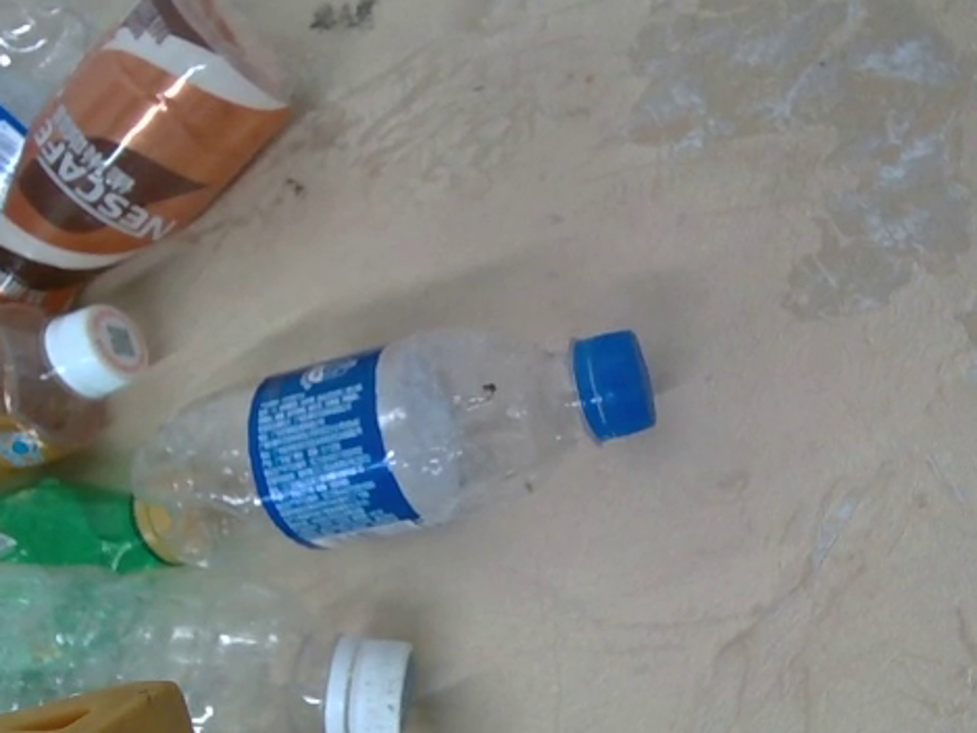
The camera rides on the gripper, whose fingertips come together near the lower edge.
the green bottle near 53,521 or the blue-capped bottle near 419,432 nearest fingertips:
The blue-capped bottle.
